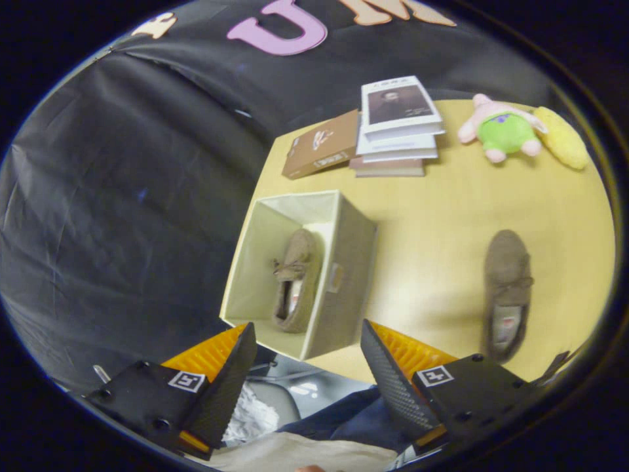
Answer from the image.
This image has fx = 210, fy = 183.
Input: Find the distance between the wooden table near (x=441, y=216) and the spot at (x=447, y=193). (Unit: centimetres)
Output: approx 6.2 cm
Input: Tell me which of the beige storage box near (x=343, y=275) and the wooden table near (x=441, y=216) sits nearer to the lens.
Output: The beige storage box is nearer the lens.
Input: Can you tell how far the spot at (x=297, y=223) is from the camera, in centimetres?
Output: It's about 52.5 cm away.
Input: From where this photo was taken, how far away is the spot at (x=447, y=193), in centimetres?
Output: It's about 36.7 cm away.
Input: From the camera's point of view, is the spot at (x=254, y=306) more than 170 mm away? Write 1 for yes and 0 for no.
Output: 1
